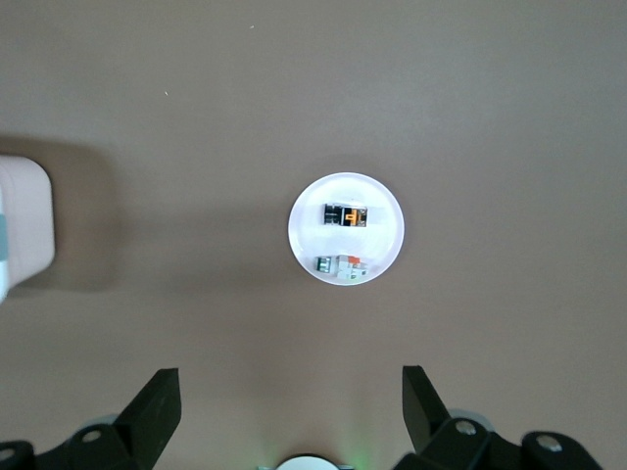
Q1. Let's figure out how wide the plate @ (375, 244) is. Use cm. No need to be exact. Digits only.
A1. 19

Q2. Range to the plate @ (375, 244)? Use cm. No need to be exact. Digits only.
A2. 62

